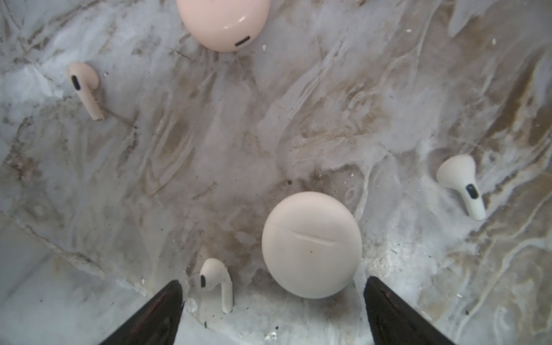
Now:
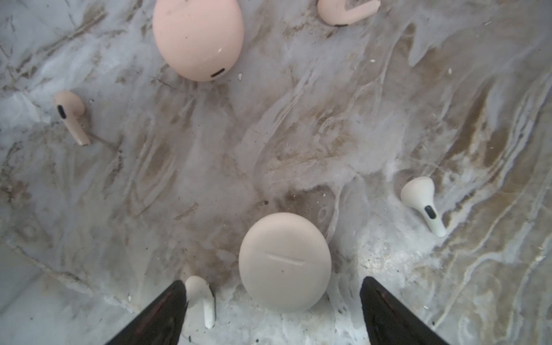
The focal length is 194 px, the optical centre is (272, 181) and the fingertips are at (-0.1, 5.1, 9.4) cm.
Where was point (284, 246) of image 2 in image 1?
[313, 225]
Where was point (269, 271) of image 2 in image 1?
[296, 251]
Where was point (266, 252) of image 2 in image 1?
[294, 231]
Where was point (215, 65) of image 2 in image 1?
[240, 32]
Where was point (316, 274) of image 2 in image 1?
[347, 256]
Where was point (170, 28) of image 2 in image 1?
out of view
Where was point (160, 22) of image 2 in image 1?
out of view
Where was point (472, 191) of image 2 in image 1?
[514, 172]
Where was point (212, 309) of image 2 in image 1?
[230, 294]
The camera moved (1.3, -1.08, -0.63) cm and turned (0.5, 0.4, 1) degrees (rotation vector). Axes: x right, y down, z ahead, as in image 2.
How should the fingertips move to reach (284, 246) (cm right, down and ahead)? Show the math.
Same point in image 1: (313, 225)
Lens distortion: small
Without the rotation = (313, 225) rotated by (-0.5, -0.4, -1) degrees = (312, 226)
Shift in x = 312 - 284 = 28 px
Pixels from centre = 312 - 272 = 40 px
Depth = (focal length * move right - pixels from centre * move ahead) / shift = (194 * 1.3 - 40 * (-0.63)) / 28 = (252.2 - (-25.2)) / 28 = 277.4 / 28 = 9.9 cm
Right of the camera: about 0.6 cm
Down from the camera: about 3.1 cm
Offset = (right, down, depth) - fingertips = (0.6, 3.1, 9.9) - (-0.1, 5.1, 9.4) = (0.7, -2.0, 0.5) cm
Between the fingers? maybe
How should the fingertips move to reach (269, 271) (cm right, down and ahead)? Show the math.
Same point in image 1: (296, 251)
Lens distortion: small
Without the rotation = (296, 251) rotated by (-0.5, -0.4, -1) degrees = (296, 252)
Shift in x = 296 - 269 = 27 px
Pixels from centre = 296 - 272 = 24 px
Depth = (focal length * move right - pixels from centre * move ahead) / shift = (194 * 1.3 - 24 * (-0.63)) / 27 = (252.2 - (-15.12)) / 27 = 267.32 / 27 = 9.9 cm
Right of the camera: about -0.2 cm
Down from the camera: about 4.3 cm
Offset = (right, down, depth) - fingertips = (-0.2, 4.3, 9.9) - (-0.1, 5.1, 9.4) = (-0.1, -0.8, 0.5) cm
Between the fingers? maybe
